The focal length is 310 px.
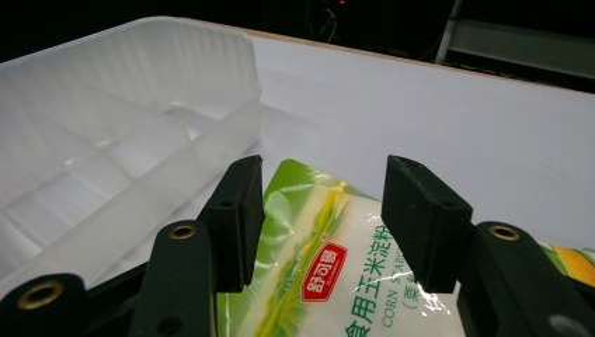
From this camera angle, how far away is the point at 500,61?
1414 millimetres

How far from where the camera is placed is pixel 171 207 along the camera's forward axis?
0.217 m

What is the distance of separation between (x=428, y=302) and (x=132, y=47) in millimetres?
314

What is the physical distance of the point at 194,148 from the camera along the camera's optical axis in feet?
0.683

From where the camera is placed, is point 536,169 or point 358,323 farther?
point 536,169

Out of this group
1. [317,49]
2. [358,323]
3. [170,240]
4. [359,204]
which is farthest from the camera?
[317,49]

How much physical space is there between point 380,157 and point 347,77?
0.507 feet

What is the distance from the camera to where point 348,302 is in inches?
6.07

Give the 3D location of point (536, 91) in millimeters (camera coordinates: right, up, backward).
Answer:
(280, 89, -353)

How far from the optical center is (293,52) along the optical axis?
448 mm

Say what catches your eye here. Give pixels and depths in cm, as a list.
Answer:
- pouch (330, 280): 16.7 cm

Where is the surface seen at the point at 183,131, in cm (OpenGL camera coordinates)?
(-7.8, 2.5, -20.9)

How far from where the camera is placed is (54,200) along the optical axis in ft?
0.788

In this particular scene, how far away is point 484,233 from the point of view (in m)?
0.066

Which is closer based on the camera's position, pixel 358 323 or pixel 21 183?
pixel 358 323

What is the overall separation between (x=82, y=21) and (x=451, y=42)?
1.562 meters

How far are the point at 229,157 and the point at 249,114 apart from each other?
0.130 ft

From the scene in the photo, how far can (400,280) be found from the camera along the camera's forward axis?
0.158m
